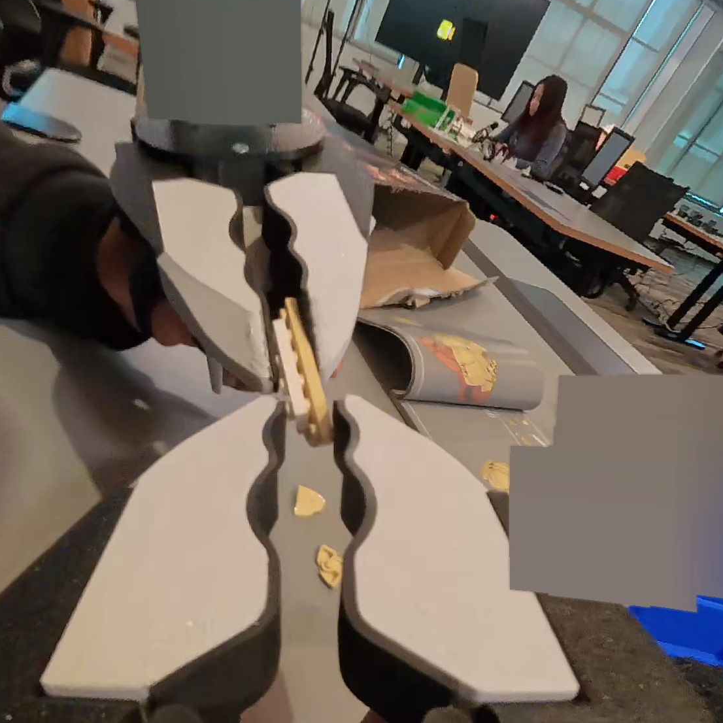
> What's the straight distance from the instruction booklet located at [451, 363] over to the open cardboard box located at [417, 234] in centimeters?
37.2
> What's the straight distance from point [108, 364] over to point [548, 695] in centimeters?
27.8
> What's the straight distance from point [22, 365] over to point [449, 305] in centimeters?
43.0
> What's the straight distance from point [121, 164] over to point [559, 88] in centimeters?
399.6
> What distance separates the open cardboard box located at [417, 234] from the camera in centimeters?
71.6
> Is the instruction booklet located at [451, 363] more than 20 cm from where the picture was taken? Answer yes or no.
yes
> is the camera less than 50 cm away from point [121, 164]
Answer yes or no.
yes
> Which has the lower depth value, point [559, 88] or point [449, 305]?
point [449, 305]
